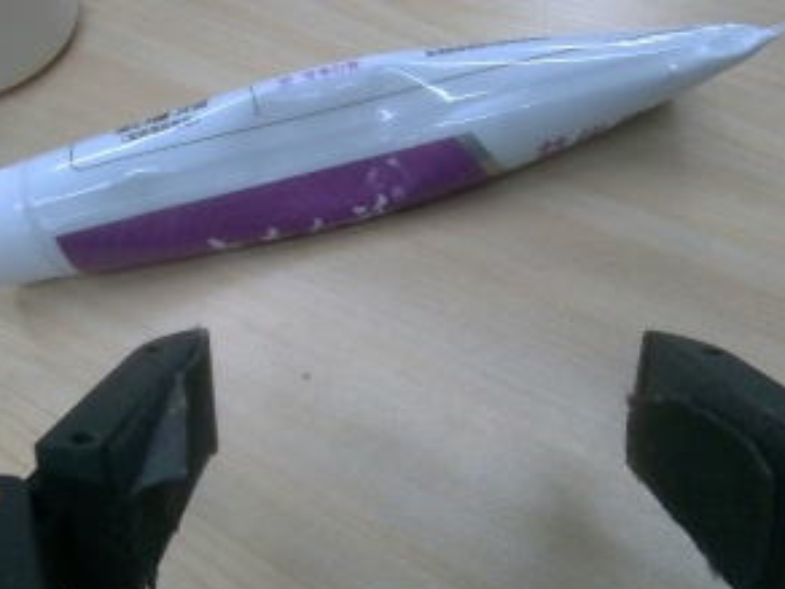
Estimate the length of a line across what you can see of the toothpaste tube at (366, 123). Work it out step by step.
Physical span ≈ 3.6 cm
Endpoints: (350, 60), (389, 211)
Span in the image = sqrt((389 - 350)^2 + (211 - 60)^2) = 156 px
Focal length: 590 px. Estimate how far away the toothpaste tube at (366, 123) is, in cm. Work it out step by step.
Distance = focal length * physical span / span in the image = 590 * 3.6 / 156 = 13.6 cm
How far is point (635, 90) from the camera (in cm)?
13.6
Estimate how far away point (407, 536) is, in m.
0.12
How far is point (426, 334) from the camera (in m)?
0.14
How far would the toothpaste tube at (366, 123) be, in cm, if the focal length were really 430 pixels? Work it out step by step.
Distance = focal length * physical span / span in the image = 430 * 3.6 / 156 = 9.9 cm
